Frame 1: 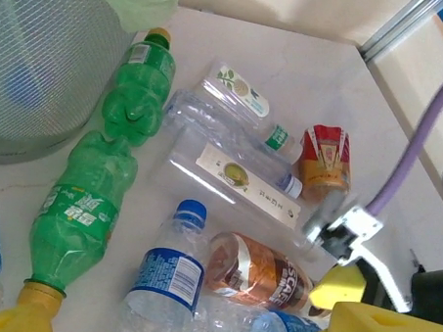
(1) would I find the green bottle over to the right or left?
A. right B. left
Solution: B
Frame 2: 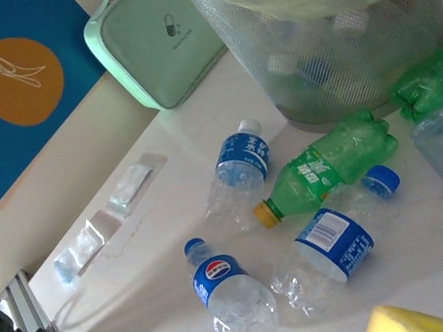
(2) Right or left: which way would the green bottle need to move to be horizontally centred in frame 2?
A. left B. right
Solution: A
